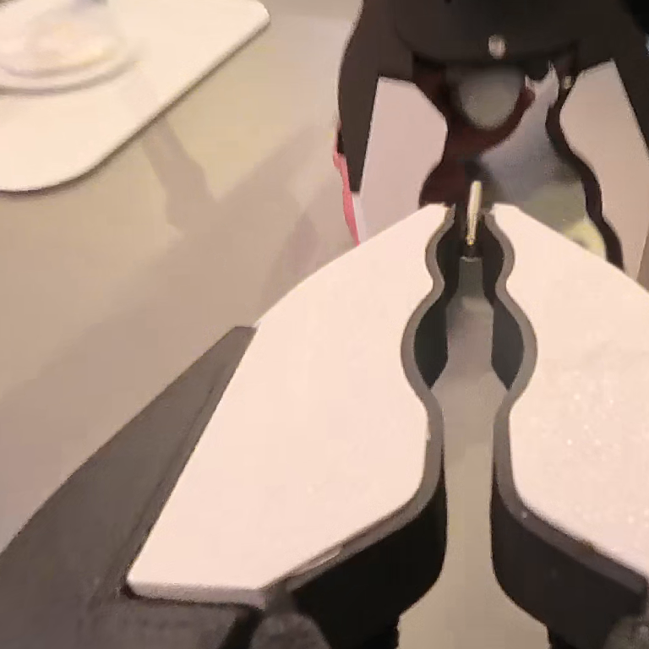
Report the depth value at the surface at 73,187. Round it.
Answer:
Depth: 35 cm.
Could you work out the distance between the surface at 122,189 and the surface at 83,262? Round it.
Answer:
My estimate is 5 cm.
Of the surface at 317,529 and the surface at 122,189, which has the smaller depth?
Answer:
The surface at 317,529.
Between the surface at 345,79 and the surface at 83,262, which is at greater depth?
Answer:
It would be the surface at 83,262.
